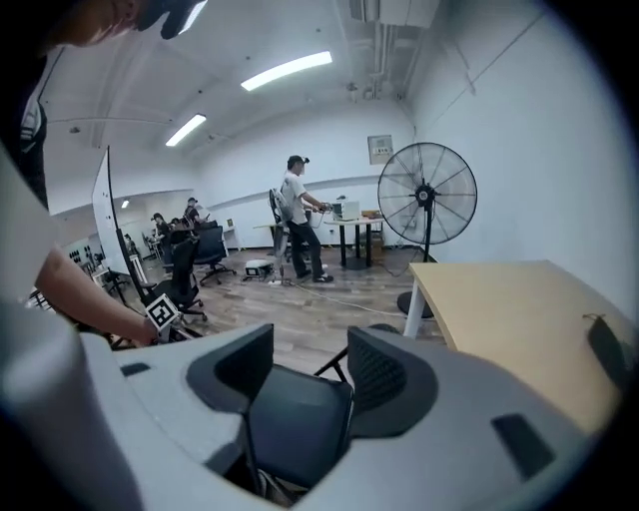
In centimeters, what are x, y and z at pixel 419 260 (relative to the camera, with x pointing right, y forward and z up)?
(183.0, 220.3, -8.7)

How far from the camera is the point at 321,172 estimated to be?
9.449 feet

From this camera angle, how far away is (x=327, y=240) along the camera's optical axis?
3431 millimetres

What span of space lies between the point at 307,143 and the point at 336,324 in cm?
332.4

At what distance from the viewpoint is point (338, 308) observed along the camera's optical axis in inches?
58.60

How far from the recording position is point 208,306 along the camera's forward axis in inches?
68.21

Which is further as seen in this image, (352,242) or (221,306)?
(352,242)

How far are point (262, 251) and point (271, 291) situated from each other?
2212 mm

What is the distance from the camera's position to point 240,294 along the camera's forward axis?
77.41 inches

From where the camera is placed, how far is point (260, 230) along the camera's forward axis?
12.887 feet

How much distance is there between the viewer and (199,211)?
4.111 meters

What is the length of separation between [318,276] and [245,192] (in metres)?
3.012

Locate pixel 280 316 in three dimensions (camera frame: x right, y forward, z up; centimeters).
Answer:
(-31.6, 147.9, -63.2)

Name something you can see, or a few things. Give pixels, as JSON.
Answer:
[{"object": "seat", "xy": [295, 425]}]

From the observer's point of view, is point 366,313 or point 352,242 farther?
point 352,242

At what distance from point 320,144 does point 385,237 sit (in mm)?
2340

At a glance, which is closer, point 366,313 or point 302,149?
point 366,313

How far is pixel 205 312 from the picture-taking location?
160.6 cm
